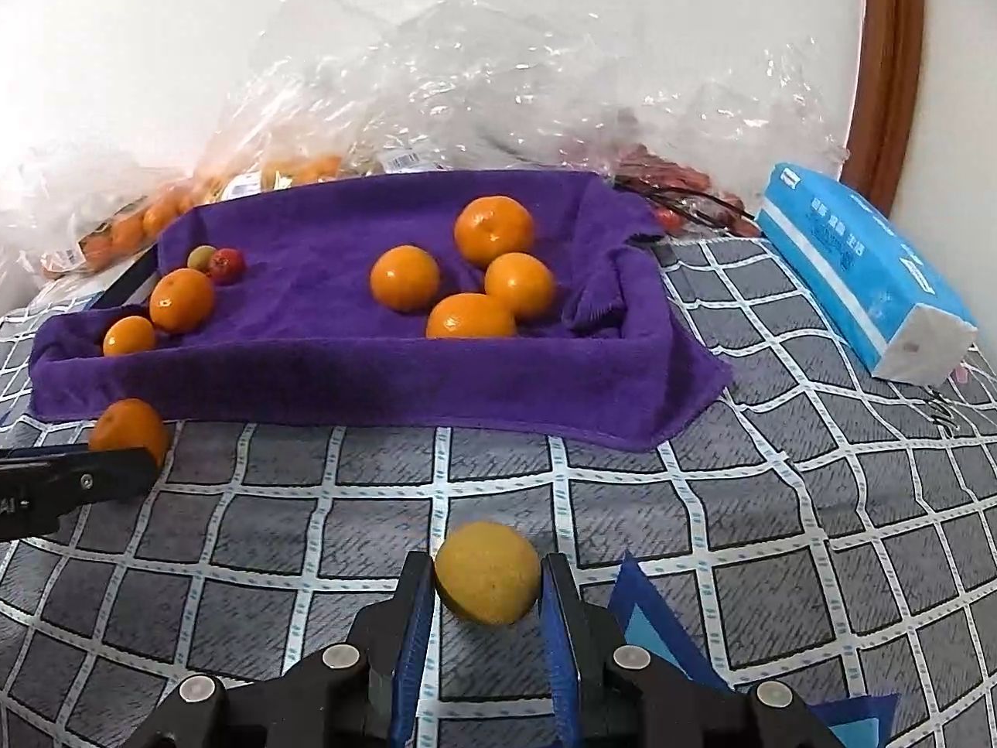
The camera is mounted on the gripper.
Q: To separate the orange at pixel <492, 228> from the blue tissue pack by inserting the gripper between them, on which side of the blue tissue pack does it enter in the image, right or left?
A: left
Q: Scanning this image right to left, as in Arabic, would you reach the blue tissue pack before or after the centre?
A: before
